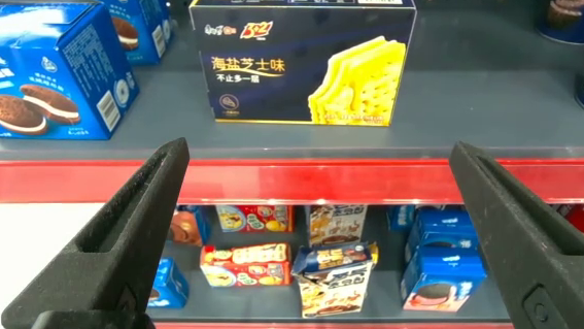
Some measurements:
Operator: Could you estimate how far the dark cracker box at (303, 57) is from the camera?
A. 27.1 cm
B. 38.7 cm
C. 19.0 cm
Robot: A
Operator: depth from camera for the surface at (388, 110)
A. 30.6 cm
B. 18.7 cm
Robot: A
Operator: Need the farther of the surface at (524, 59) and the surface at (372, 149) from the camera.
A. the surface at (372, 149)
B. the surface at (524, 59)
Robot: B
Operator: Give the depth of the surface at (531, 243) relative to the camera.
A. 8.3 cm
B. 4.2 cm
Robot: A
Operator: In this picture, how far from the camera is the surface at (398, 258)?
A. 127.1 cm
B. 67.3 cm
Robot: B
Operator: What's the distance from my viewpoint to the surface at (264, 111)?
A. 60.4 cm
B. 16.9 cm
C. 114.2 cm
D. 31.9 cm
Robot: D
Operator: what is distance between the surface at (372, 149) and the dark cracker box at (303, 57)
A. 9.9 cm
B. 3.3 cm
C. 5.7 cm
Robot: A
